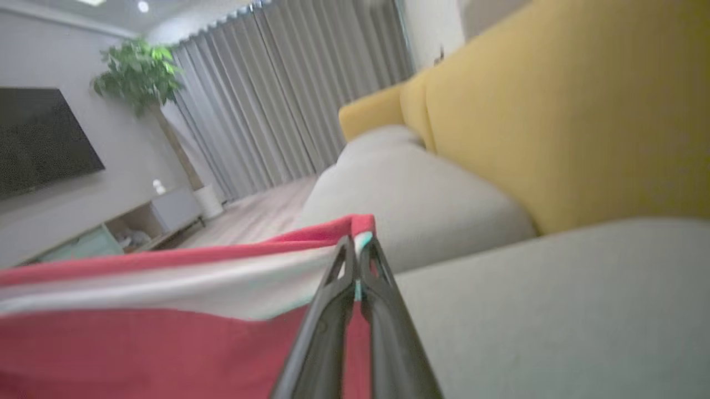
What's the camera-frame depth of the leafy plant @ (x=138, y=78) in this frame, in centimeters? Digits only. 257.4
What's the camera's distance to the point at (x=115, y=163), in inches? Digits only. 99.4
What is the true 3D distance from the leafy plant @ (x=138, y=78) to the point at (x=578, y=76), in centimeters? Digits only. 348.4
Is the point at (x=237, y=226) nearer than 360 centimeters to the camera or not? Yes
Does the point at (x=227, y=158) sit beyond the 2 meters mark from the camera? Yes
